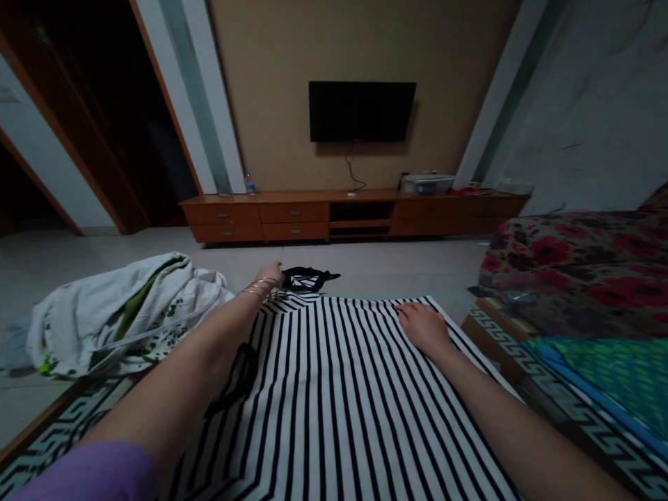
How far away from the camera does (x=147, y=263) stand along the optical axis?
44.4 centimetres

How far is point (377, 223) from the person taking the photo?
5.839 feet

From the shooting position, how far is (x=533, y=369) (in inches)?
14.24

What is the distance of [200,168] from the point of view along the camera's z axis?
164.2cm

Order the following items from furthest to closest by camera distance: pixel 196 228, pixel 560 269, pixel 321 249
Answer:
pixel 321 249 → pixel 196 228 → pixel 560 269

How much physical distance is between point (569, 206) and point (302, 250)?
188.2 centimetres

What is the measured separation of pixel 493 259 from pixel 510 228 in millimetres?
212

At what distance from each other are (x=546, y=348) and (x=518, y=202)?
1962 millimetres

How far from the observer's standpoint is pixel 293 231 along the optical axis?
1.656m

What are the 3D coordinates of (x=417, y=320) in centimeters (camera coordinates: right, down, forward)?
(14.9, 16.9, 40.0)

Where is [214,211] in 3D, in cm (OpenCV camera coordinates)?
(-89.6, -38.6, 156.8)

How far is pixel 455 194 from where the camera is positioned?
5.909 feet

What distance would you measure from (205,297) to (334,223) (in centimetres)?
138.4

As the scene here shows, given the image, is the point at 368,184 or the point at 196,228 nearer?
the point at 196,228

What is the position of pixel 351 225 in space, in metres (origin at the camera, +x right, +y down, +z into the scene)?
(0.125, -0.258, 1.708)

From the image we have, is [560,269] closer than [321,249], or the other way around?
[560,269]

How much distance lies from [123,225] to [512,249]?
3175 millimetres

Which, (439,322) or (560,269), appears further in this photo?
(560,269)

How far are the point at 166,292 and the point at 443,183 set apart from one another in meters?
1.990

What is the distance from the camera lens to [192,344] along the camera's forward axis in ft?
0.731

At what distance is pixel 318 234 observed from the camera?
173.6 centimetres

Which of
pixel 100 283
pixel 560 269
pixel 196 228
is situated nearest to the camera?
pixel 100 283

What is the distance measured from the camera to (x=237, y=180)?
1731 mm
